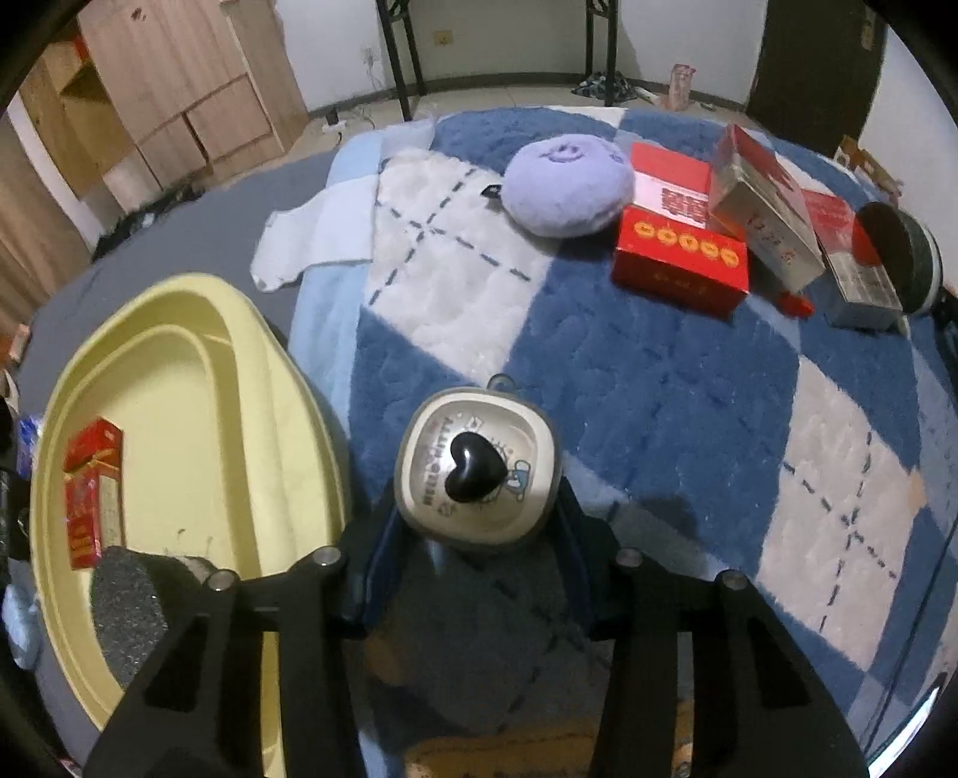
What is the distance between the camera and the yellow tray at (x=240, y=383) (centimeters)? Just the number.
10.5
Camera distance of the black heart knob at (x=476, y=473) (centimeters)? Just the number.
8.8
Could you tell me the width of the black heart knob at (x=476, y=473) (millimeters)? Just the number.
16
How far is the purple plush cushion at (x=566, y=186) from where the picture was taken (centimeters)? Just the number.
12.1
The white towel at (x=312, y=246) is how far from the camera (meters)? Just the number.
0.163
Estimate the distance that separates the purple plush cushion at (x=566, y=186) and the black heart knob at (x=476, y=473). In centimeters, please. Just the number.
11.0
